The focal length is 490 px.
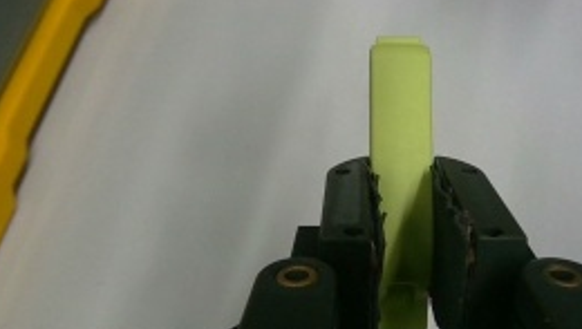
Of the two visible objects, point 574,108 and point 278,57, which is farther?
point 278,57

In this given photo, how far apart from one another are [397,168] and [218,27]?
213 millimetres

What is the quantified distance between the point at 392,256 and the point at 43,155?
23.6 centimetres

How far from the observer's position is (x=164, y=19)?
0.298 m

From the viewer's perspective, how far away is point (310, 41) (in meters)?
0.276

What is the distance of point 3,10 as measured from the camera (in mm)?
257

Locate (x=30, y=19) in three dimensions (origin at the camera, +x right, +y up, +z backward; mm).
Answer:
(-132, 74, -272)

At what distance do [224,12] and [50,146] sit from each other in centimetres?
12.1

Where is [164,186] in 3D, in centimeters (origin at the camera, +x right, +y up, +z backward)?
(-6.3, -1.2, -25.9)

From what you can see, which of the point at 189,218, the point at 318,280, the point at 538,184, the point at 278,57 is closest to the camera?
the point at 318,280

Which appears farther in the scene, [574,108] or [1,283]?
[1,283]

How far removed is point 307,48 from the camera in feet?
0.901

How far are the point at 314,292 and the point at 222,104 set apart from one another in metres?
0.211

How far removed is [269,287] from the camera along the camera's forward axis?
71 mm

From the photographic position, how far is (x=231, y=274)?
237 millimetres

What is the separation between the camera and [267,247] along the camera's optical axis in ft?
0.782

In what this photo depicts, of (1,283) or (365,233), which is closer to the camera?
(365,233)

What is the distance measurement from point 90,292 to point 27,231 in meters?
0.048

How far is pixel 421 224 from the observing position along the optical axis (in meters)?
0.099

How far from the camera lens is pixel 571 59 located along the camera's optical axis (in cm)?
24.5

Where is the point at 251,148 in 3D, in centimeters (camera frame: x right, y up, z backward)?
(-1.9, 0.8, -25.9)

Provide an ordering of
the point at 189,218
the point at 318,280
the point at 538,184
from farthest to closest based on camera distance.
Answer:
the point at 189,218, the point at 538,184, the point at 318,280

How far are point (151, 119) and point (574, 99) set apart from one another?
224 mm
